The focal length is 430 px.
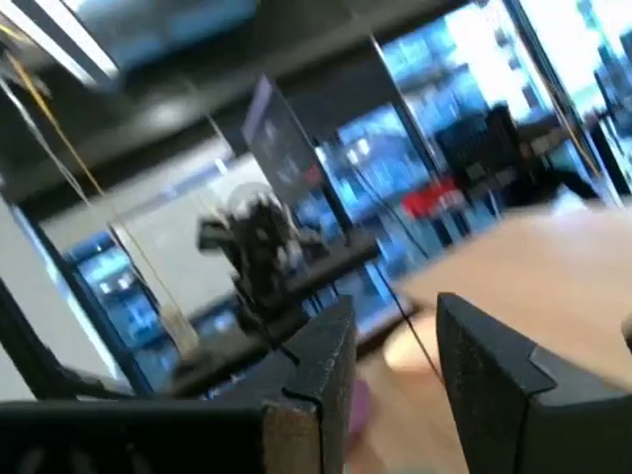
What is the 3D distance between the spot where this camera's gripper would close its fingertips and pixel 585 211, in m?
0.39

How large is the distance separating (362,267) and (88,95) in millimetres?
3256

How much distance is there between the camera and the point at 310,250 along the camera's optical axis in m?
0.67

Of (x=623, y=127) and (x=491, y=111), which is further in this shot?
(x=623, y=127)

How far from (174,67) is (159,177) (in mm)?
876

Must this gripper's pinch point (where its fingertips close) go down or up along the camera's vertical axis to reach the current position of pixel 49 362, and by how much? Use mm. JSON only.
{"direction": "down", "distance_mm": 180}

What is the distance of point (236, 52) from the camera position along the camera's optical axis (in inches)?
138.57

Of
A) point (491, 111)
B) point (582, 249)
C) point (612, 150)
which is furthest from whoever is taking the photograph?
point (612, 150)

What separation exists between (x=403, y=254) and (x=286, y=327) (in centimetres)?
268.6

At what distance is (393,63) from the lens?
11.696 feet

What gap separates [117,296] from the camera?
11.512 feet

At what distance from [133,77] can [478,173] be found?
9.076 feet

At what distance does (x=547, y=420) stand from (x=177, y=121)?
3.76 metres

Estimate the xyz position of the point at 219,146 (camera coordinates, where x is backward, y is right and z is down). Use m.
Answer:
(-3.533, -0.768, -0.729)

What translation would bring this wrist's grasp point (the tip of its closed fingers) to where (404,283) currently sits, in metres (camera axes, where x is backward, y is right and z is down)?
(-0.412, 0.090, 0.039)

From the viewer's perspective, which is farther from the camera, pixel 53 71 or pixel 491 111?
pixel 53 71

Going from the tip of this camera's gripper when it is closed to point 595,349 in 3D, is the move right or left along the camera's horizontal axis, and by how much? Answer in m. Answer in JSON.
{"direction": "right", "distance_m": 0.123}

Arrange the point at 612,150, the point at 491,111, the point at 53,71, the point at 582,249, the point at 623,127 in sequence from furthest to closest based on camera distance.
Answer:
the point at 53,71, the point at 623,127, the point at 612,150, the point at 491,111, the point at 582,249

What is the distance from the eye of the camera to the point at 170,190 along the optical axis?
346.4 cm

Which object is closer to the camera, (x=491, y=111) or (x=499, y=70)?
(x=491, y=111)

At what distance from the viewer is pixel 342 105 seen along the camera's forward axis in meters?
3.58

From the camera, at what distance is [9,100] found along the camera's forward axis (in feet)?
11.28

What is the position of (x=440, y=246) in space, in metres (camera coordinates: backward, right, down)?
(-2.637, 0.792, 0.062)

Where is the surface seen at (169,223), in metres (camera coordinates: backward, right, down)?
(-3.350, -1.100, -0.105)

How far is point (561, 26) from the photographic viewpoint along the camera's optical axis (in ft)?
11.55

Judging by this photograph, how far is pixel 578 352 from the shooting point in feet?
0.69

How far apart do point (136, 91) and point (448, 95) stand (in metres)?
2.56
